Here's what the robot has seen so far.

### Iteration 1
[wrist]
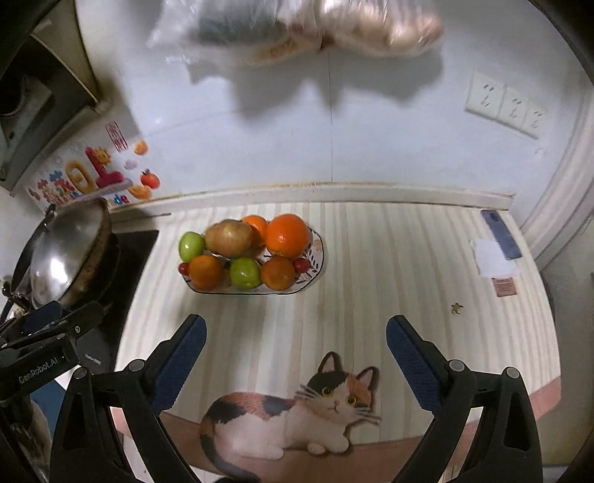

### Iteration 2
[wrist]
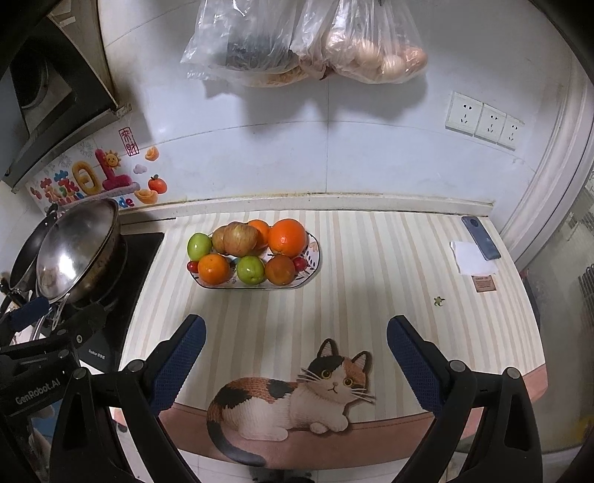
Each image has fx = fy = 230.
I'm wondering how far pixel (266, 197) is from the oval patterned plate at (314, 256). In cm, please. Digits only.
20.5
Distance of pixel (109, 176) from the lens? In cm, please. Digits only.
47.8
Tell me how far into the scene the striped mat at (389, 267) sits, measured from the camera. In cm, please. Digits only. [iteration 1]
40.2
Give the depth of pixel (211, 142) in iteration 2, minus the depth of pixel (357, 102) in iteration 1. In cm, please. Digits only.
11.7
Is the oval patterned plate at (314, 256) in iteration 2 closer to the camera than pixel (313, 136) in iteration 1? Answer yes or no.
no
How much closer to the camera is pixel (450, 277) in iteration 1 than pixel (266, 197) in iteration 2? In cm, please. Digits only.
18.4
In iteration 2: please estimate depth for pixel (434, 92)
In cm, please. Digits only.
31.0
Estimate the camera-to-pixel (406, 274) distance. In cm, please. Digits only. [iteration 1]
39.0
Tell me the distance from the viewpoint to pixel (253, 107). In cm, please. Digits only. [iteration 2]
37.9
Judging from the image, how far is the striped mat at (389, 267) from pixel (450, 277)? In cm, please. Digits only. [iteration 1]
13.0
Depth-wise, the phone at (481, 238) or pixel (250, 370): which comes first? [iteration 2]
pixel (250, 370)
